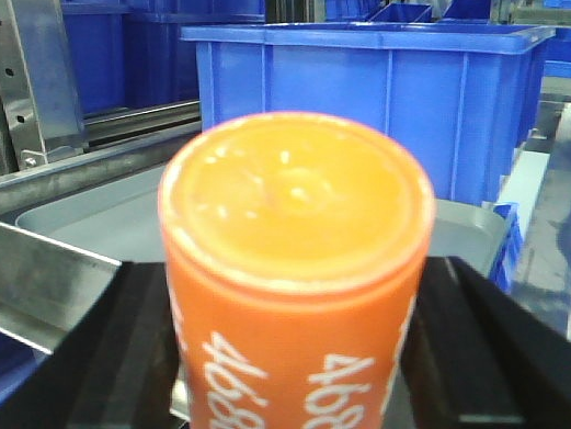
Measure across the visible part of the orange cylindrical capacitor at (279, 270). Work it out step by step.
Real size ≈ 4.1 cm
Opposite edges: (167, 270), (422, 270)
Apparent size = 422 − 167 = 255 px
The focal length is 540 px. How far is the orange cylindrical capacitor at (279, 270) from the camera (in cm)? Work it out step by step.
Depth = focal length × real size / apparent size = 540 × 4.1 / 255 = 8.7 cm
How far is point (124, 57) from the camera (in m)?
0.948
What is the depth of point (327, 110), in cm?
56.0
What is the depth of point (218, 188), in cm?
9.1
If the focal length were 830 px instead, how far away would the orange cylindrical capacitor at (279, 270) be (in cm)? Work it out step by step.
Depth = focal length × real size / apparent size = 830 × 4.1 / 255 = 13.3 cm
